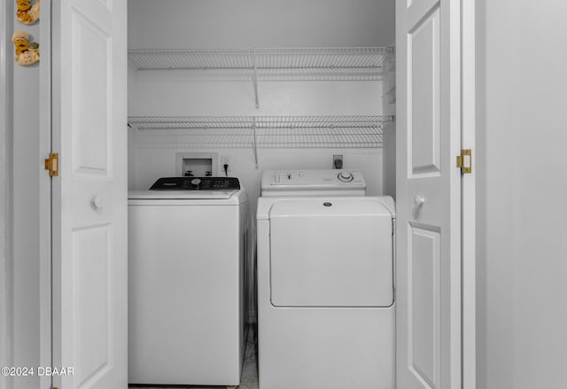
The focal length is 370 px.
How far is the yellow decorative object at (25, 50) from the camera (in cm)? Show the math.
Edge pixels: (24, 31), (24, 66)
Physical size ≈ 12.6 cm
Apparent size = 66 - 31 = 35 px
Depth = focal length · physical size / apparent size = 370 · 12.6 / 35 = 133.2 cm
